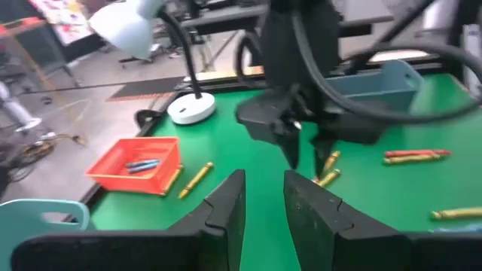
Does the part of the teal bin at x=24, y=223 lie within pixel columns width / 2 to width?
(a) no (b) yes
Answer:
a
Sweeping sideways from the photo's centre, which direction gets you to the edge without ever passing the teal bin at x=24, y=223, right or left?
(a) left (b) right
Answer:
b
